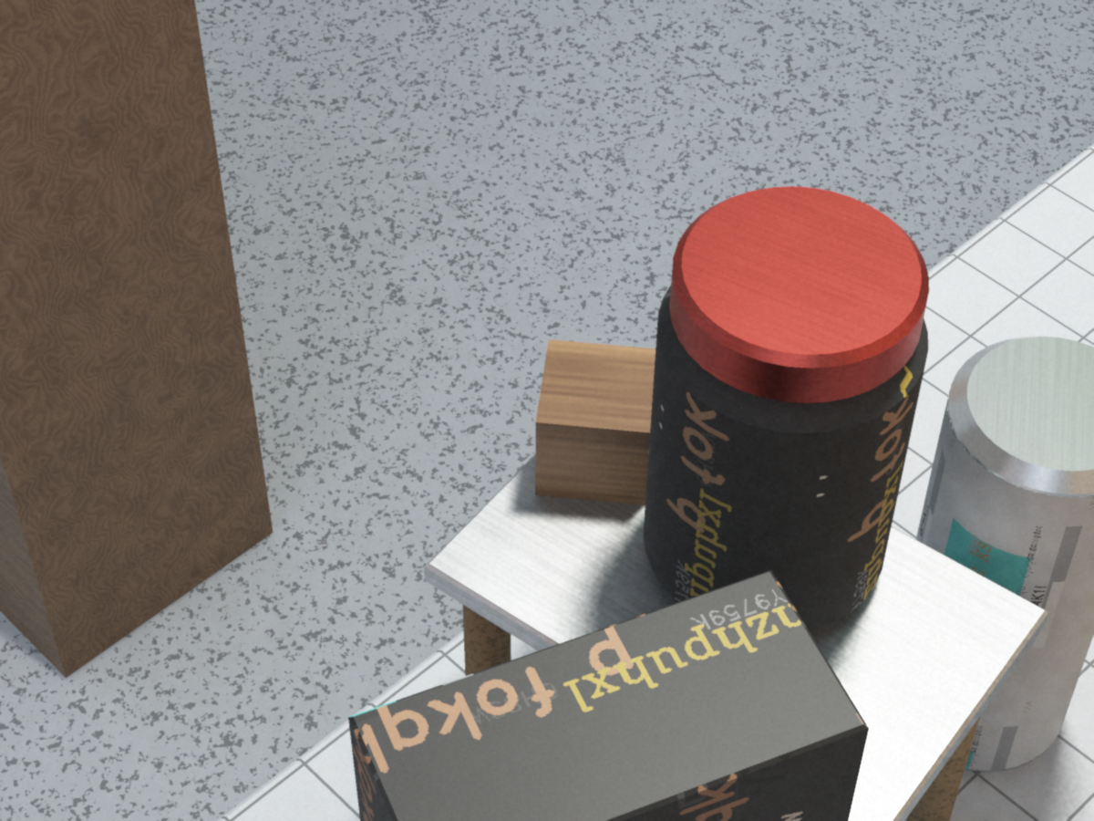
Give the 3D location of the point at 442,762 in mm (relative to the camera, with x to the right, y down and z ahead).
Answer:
(-19, 65, 386)

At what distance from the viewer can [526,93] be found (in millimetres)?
1979

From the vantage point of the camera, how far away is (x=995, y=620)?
51.5 centimetres

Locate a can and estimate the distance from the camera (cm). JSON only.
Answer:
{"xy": [1022, 521], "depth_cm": 51.5}

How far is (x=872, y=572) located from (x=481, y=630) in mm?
101

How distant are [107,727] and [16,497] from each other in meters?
0.22

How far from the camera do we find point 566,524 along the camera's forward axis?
534mm

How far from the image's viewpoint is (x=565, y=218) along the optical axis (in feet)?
6.12

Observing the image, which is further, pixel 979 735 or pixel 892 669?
pixel 979 735

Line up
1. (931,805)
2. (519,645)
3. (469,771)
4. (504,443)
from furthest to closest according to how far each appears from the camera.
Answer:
(504,443) > (519,645) > (931,805) > (469,771)

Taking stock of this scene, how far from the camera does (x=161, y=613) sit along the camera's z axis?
1.57 meters

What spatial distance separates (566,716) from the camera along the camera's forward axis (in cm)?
39.3

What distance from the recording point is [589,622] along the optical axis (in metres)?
0.51

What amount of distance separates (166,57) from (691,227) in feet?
2.77

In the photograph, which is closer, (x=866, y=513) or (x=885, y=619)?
(x=866, y=513)

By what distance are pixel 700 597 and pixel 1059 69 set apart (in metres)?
1.70

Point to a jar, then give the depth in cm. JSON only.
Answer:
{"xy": [784, 398], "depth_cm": 44.4}

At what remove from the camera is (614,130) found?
1.94 m

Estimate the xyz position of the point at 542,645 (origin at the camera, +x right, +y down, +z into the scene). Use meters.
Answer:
(-0.001, 0.058, 0.513)
